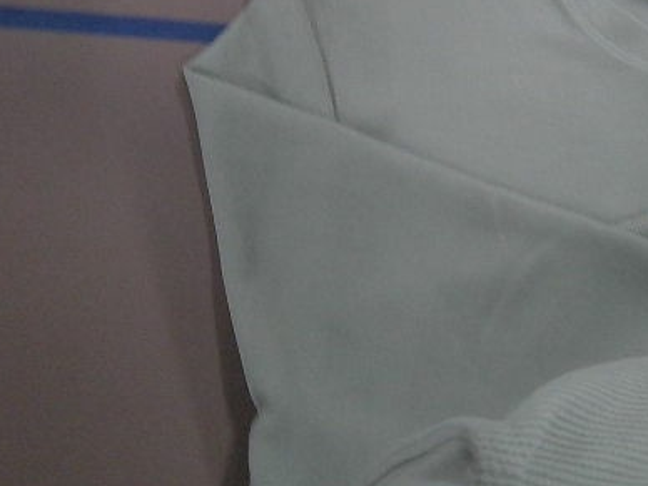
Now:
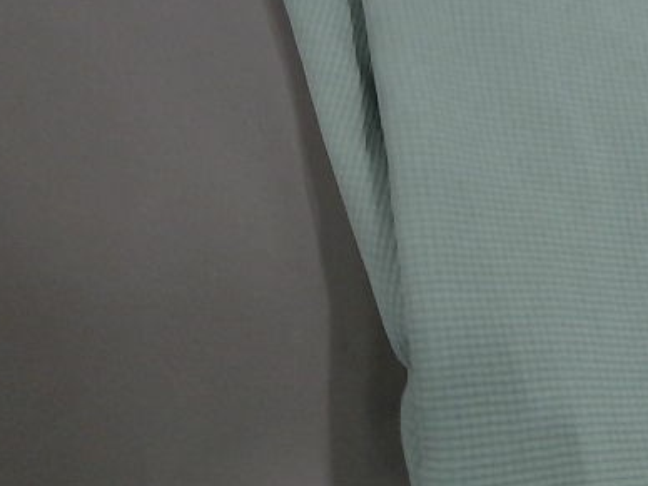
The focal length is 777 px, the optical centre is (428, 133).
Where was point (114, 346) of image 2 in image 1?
[139, 385]
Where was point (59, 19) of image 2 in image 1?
[119, 240]
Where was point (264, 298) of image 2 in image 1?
[205, 365]
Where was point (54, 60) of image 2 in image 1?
[116, 259]
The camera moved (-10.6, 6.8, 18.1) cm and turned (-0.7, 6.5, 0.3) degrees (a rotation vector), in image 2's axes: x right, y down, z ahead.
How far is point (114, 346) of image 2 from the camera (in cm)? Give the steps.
Same point in image 1: (139, 385)
Lens distortion: small
Corrected for the turn = (139, 385) rotated by (0.7, -6.5, -0.3) degrees = (37, 389)
Parallax in x = 37 − 114 = -77 px
Pixels from centre = 37 − 428 = -391 px
Depth = (focal length × move right − pixels from centre × move ahead) ÷ parallax = (777 × (-10.6) − (-391) × 18.1) ÷ (-77) = (-8236.2 − (-7077.1)) ÷ (-77) = -1159.1 ÷ (-77) = 15.1 cm
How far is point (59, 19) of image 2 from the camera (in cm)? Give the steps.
Same point in image 1: (119, 240)
Lens distortion: small
Corrected for the turn = (119, 240) rotated by (0.7, -6.5, -0.3) degrees = (13, 238)
Parallax in y = 238 − 19 = 219 px
Pixels from centre = 238 − 133 = 105 px
Depth = (focal length × move down − pixels from centre × move ahead) ÷ parallax = (777 × 6.8 − 105 × 18.1) ÷ 219 = (5283.6 − 1900.5) ÷ 219 = 3383.1 ÷ 219 = 15.4 cm
